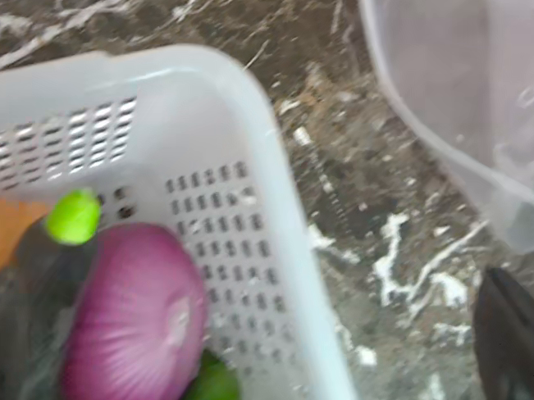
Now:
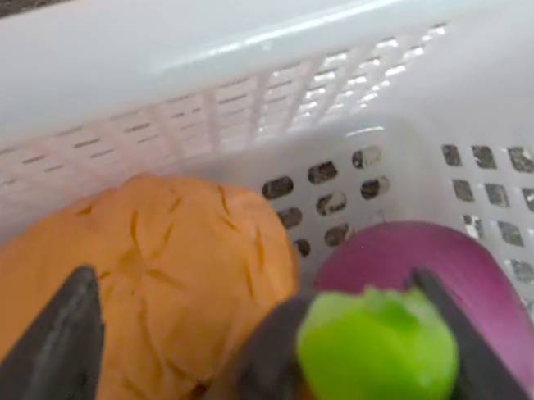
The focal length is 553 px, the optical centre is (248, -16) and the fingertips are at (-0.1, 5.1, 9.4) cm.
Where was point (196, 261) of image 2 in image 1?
[2, 229]
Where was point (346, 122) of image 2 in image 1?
[110, 168]
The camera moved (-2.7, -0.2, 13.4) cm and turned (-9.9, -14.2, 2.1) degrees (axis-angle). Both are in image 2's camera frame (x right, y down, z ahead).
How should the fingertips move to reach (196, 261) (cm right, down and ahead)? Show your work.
Match in image 1: (2, 229)
Lens distortion: small
Without the rotation = (2, 229) rotated by (9.9, 14.2, -2.1) degrees = (168, 114)
Shift in y = 114 - 261 = -147 px
Pixels from centre = 114 - (-16) = 130 px
Depth = (focal length × move down - pixels from centre × move ahead) / shift = (553 × (-0.2) - 130 × 13.4) / (-147) = (-110.6 - 1742) / (-147) = -1852.6 / (-147) = 12.6 cm
Right of the camera ≈ -1.2 cm
Down from the camera ≈ 5.9 cm
From the fingertips = (right, down, depth) - fingertips = (-1.2, 5.9, 12.6) - (-0.1, 5.1, 9.4) = (-1.1, 0.8, 3.2) cm
Is that point where the fingertips would close? no
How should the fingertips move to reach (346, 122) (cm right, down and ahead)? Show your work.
Match in image 1: (110, 168)
Lens distortion: small
Without the rotation = (110, 168) rotated by (9.9, 14.2, -2.1) degrees = (257, 65)
Shift in x = 257 - 346 = -89 px
Pixels from centre = 257 - 248 = 9 px
Depth = (focal length × move right - pixels from centre × move ahead) / shift = (553 × (-2.7) - 9 × 13.4) / (-89) = (-1493.1 - 120.6) / (-89) = -1613.7 / (-89) = 18.1 cm
Right of the camera ≈ 3.2 cm
Down from the camera ≈ 4.2 cm
From the fingertips = (right, down, depth) - fingertips = (3.2, 4.2, 18.1) - (-0.1, 5.1, 9.4) = (3.3, -0.9, 8.7) cm
Is that point where the fingertips would close? no
